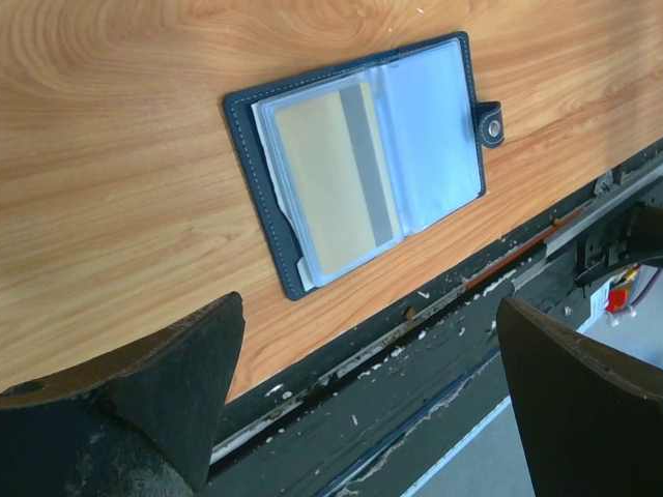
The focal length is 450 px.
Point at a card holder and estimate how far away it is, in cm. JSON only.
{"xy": [361, 135], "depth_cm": 22.4}
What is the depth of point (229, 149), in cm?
19.5
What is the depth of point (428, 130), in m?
0.253
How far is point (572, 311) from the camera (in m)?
0.441
